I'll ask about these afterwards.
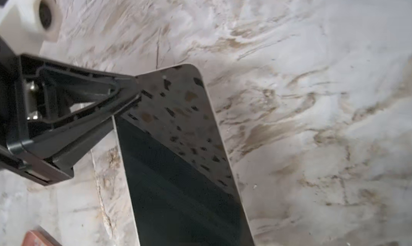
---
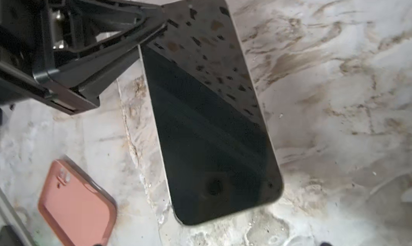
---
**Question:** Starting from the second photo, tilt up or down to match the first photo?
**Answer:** Up

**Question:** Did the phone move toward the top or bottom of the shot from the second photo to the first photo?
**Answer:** Bottom

